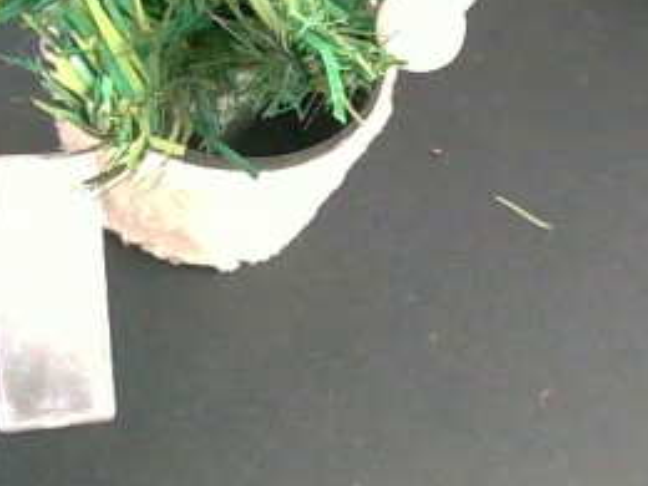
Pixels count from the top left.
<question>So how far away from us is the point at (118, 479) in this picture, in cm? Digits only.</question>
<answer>28</answer>
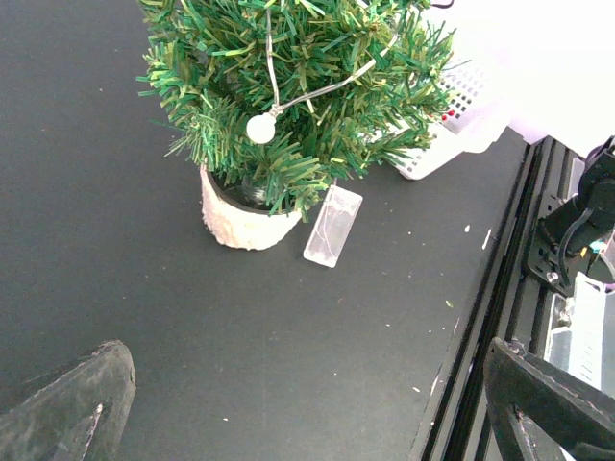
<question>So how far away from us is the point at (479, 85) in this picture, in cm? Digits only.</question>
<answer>58</answer>
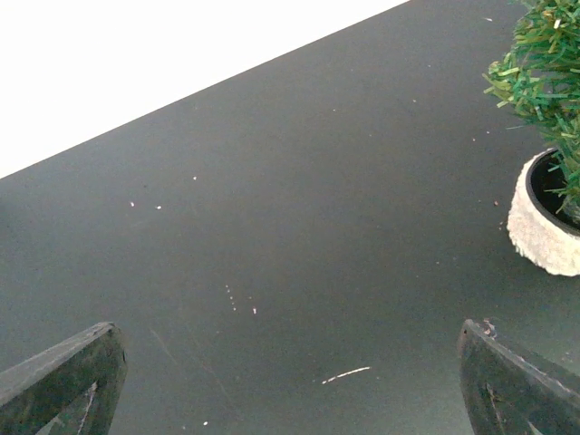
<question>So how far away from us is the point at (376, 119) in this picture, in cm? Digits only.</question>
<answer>47</answer>
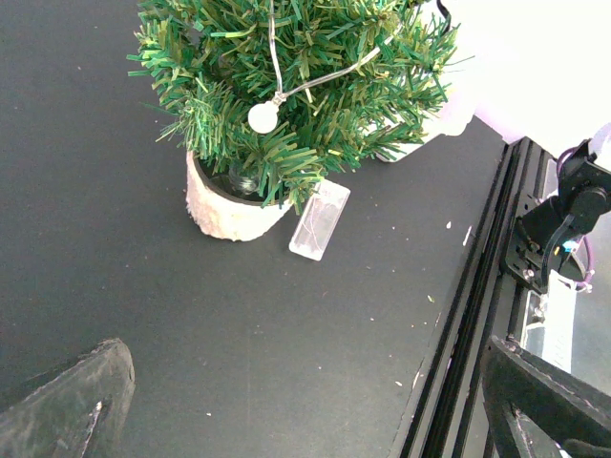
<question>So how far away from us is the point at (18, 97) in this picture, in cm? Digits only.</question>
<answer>35</answer>
